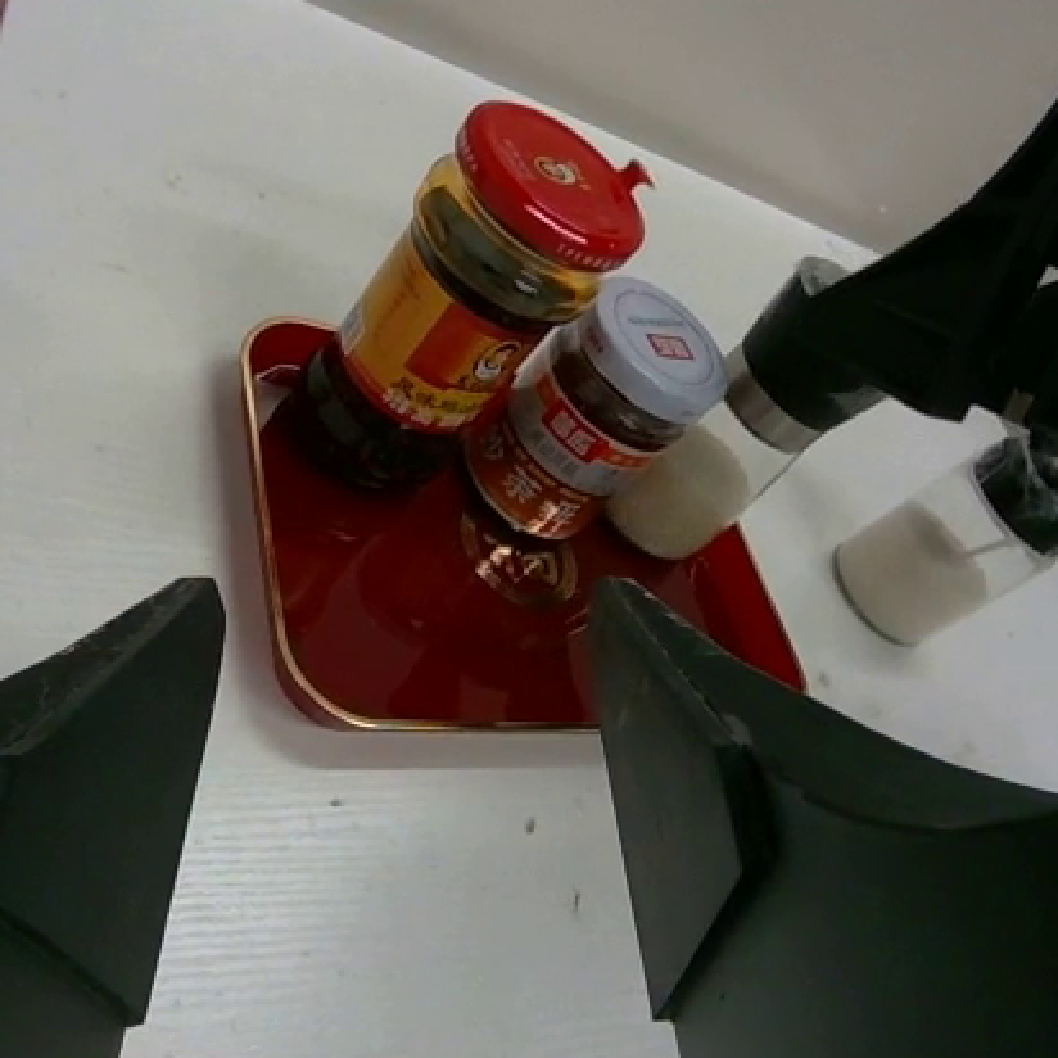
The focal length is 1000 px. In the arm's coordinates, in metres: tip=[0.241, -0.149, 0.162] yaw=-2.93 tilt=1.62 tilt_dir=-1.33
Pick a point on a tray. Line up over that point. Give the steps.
Tray: at (427, 617)
Where the gripper would land: (99, 919)
Offset right in the image ≈ 0.089 m
Offset up in the image ≈ 0.120 m
Image right, in the arm's axes = (cos(yaw), sin(yaw)) = (cos(-2.93), sin(-2.93)) = (-0.978, -0.210)
Image up, in the arm's axes = (-sin(yaw), cos(yaw)) = (0.210, -0.978)
Move = offset right * image right + offset up * image up = 0.089 * (-0.978, -0.210) + 0.120 * (0.210, -0.978) = (-0.062, -0.136) m
Target = tip + move = (0.241, -0.149) + (-0.062, -0.136) = (0.179, -0.285) m
Distance to move = sqrt((-0.062)^2 + (-0.136)^2) = 0.149 m
Lined up to begin with (within 0.02 m)? 0.149 >= 0.02, so no
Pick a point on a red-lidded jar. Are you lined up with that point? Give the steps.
Red-lidded jar: at (522, 216)
Where the gripper would land: (99, 919)
Offset right in the image ≈ 0.043 m
Offset up in the image ≈ 0.159 m
Image right, in the arm's axes = (cos(yaw), sin(yaw)) = (cos(-2.93), sin(-2.93)) = (-0.978, -0.210)
Image up, in the arm's axes = (-sin(yaw), cos(yaw)) = (0.210, -0.978)
Move = offset right * image right + offset up * image up = 0.043 * (-0.978, -0.210) + 0.159 * (0.210, -0.978) = (-0.009, -0.165) m
Target = tip + move = (0.241, -0.149) + (-0.009, -0.165) = (0.232, -0.314) m
Distance to move = sqrt((-0.009)^2 + (-0.165)^2) = 0.165 m
Lined up (within 0.02 m)? 0.165 >= 0.02, so no
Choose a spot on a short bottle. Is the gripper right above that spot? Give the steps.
Short bottle: at (1007, 512)
Where the gripper would land: (99, 919)
Offset right in the image ≈ 0.336 m
Offset up in the image ≈ 0.209 m
Image right, in the arm's axes = (cos(yaw), sin(yaw)) = (cos(-2.93), sin(-2.93)) = (-0.978, -0.210)
Image up, in the arm's axes = (-sin(yaw), cos(yaw)) = (0.210, -0.978)
Move = offset right * image right + offset up * image up = 0.336 * (-0.978, -0.210) + 0.209 * (0.210, -0.978) = (-0.285, -0.275) m
Target = tip + move = (0.241, -0.149) + (-0.285, -0.275) = (-0.044, -0.424) m
Distance to move = sqrt((-0.285)^2 + (-0.275)^2) = 0.396 m
Lined up (within 0.02 m)? 0.396 >= 0.02, so no
